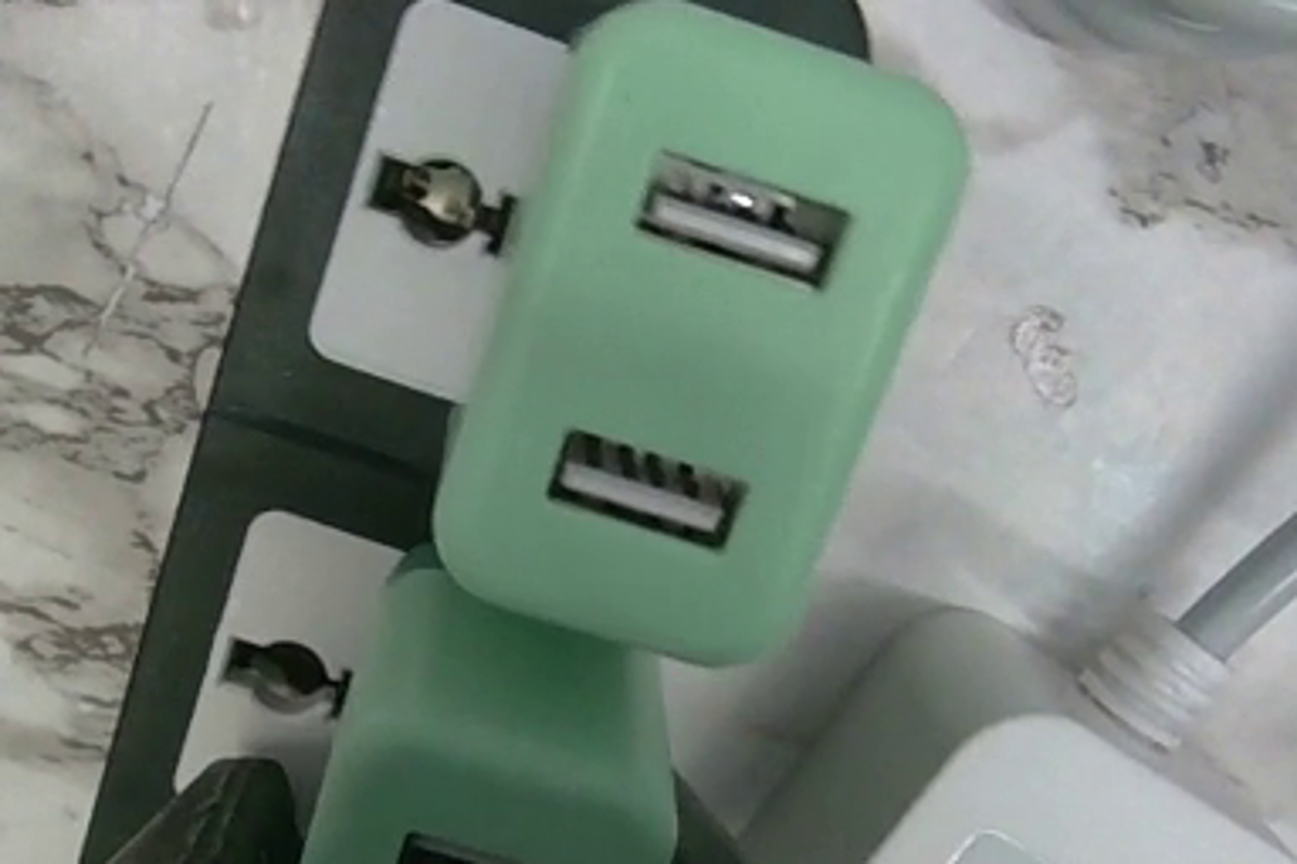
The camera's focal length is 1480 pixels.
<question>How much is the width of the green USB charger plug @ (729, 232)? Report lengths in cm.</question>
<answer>2.8 centimeters</answer>
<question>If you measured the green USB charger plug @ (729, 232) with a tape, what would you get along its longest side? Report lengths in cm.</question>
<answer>4.4 centimeters</answer>
